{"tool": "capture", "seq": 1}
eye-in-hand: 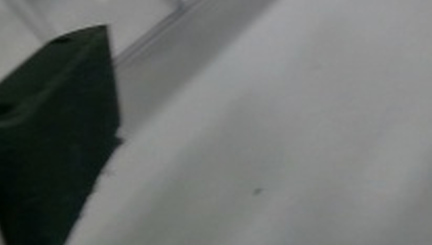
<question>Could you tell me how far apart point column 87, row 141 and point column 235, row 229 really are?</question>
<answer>0.063 m</answer>
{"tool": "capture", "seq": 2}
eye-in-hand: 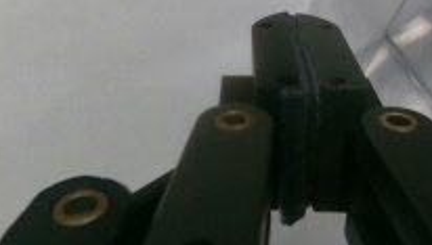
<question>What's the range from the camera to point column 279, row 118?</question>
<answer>0.087 m</answer>
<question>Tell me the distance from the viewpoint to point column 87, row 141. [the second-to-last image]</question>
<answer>0.089 m</answer>
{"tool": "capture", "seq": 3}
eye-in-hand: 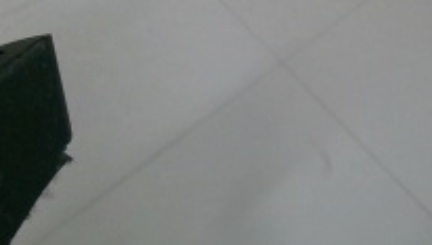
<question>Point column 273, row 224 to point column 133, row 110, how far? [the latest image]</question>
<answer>0.074 m</answer>
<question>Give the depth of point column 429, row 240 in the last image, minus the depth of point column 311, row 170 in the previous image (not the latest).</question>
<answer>0.096 m</answer>
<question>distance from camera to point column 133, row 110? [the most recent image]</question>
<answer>0.194 m</answer>
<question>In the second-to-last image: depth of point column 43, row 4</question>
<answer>0.164 m</answer>
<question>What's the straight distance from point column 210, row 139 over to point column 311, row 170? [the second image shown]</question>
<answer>0.023 m</answer>
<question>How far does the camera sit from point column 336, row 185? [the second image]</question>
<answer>0.088 m</answer>
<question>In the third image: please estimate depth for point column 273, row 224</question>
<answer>0.180 m</answer>
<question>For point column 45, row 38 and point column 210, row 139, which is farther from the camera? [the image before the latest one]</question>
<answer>Point column 45, row 38</answer>
